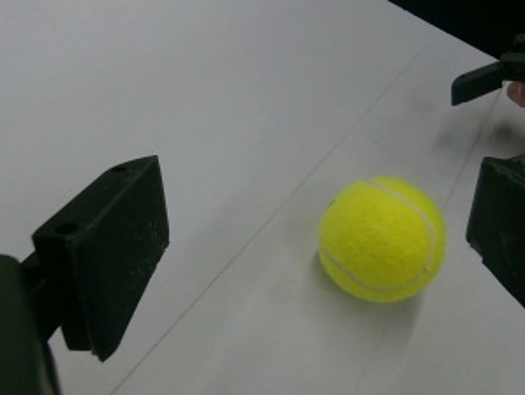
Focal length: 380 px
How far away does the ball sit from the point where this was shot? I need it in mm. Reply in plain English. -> 177 millimetres.
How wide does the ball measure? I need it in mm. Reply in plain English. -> About 63 millimetres, judging by the image.
